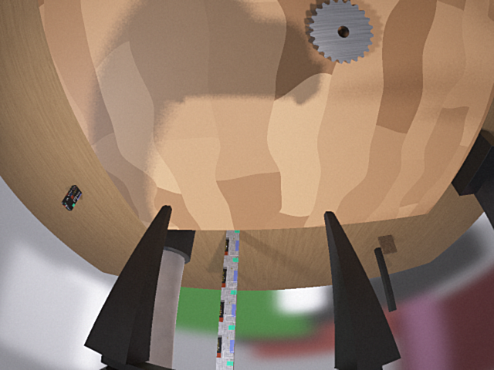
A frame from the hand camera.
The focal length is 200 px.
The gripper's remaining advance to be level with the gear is 9.0 cm.
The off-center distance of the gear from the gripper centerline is 7.4 cm right.
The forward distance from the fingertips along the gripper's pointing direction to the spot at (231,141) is 10.0 cm.
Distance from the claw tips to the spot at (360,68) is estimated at 15.7 cm.
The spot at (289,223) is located 20.6 cm from the end effector's fingertips.
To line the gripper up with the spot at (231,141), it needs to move 1.9 cm left.
